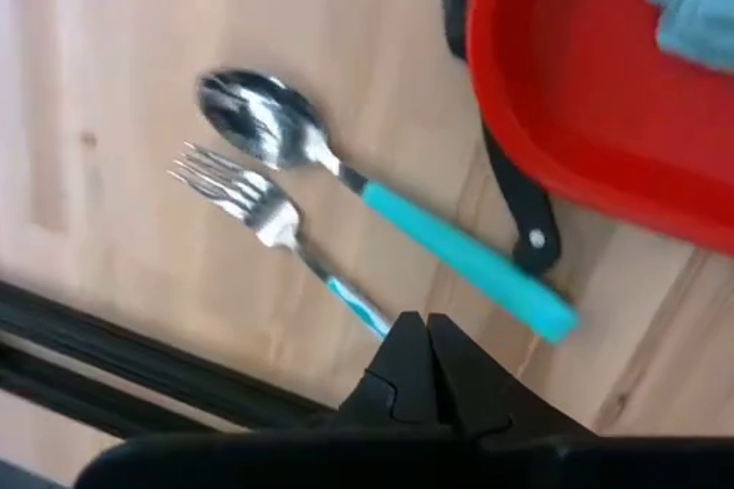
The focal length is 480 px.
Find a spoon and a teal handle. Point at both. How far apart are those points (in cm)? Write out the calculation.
Spoon: at (256, 109), depth ≈ 20.5 cm
Teal handle: at (516, 292), depth ≈ 21.4 cm
Gap in the image plane ≈ 13.8 cm
Depth gap = 21.4 - 20.5 = 0.9 cm
Distance = sqrt(gap in the image plane^2 + depth gap^2) = sqrt(13.8^2 + 0.9^2) = 13.8 cm
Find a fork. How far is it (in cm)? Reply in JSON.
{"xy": [242, 192], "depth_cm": 23.3}
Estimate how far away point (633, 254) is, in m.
0.204
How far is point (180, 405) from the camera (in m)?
0.287
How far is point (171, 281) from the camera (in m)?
0.266
